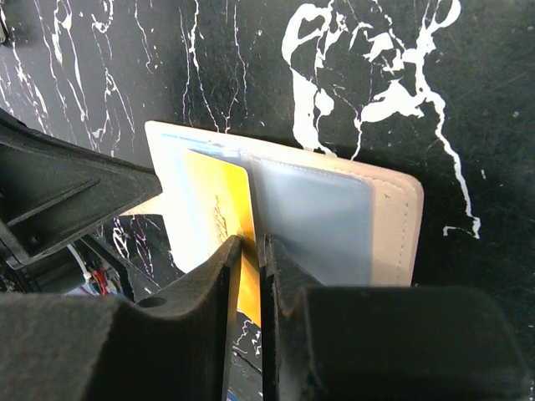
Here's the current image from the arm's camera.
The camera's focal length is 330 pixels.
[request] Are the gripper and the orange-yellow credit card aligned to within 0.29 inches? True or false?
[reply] false
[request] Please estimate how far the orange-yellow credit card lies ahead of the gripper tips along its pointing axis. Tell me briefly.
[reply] The orange-yellow credit card: 1.0 inches.
